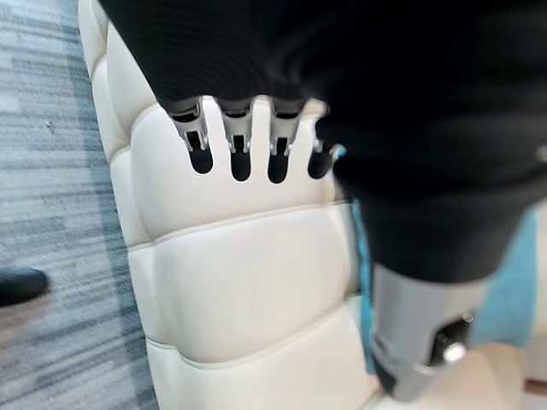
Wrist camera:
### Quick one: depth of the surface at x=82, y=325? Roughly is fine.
Roughly 57 cm

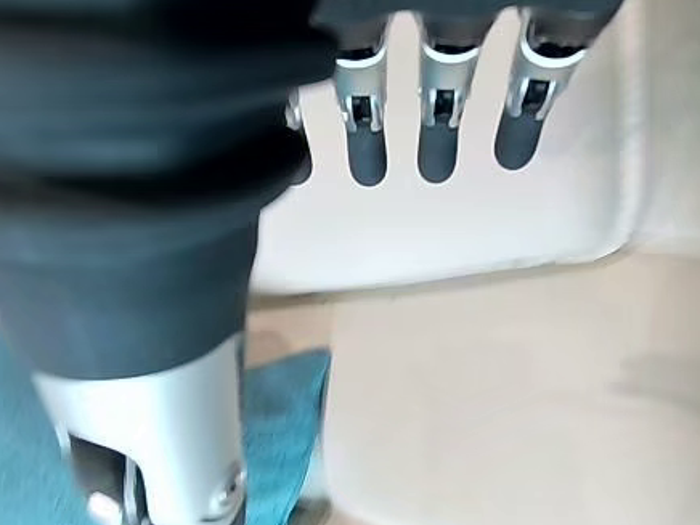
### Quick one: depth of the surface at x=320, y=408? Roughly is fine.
Roughly 43 cm

